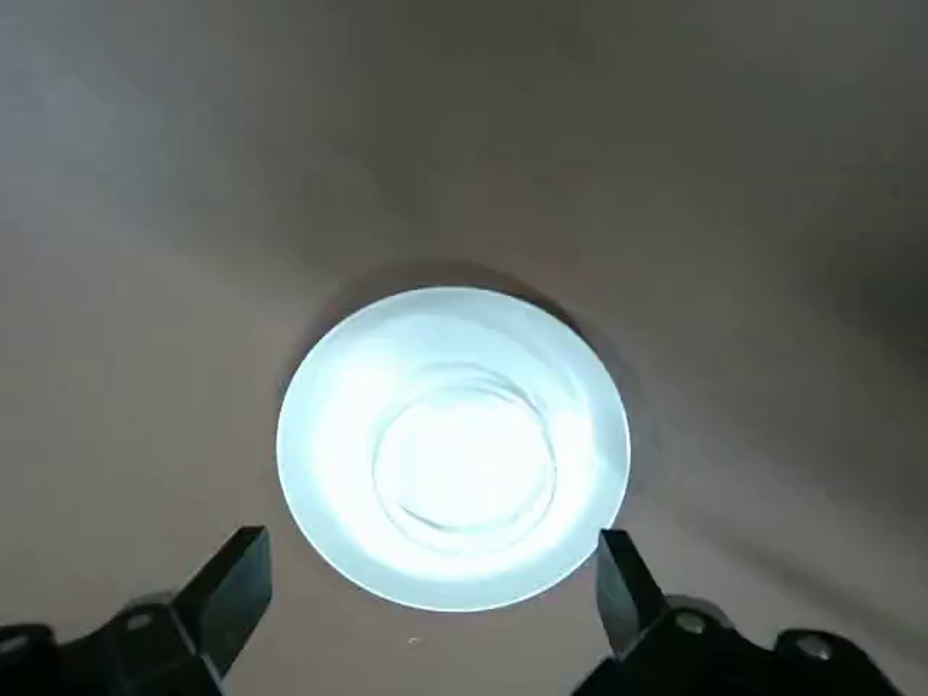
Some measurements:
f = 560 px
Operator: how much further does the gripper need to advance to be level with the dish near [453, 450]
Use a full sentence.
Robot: Along the gripper's pointing direction, the dish near [453, 450] lies ahead of the fingertips by 14.4 centimeters.
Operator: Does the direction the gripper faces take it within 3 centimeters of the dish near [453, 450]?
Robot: Yes
